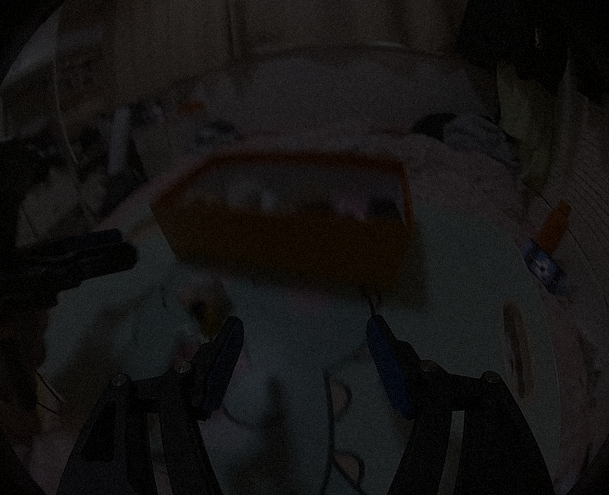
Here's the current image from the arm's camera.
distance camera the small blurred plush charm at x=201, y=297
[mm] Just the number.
162

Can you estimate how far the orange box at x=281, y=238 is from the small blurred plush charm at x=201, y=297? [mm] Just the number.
76

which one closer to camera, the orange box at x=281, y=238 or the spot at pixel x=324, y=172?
orange box at x=281, y=238

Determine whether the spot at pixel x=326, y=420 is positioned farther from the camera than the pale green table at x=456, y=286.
no

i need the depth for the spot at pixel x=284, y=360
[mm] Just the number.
152

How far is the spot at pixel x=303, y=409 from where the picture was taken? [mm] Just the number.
126

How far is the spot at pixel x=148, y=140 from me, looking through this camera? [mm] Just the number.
1160

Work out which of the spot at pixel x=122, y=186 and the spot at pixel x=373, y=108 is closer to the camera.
spot at pixel x=373, y=108

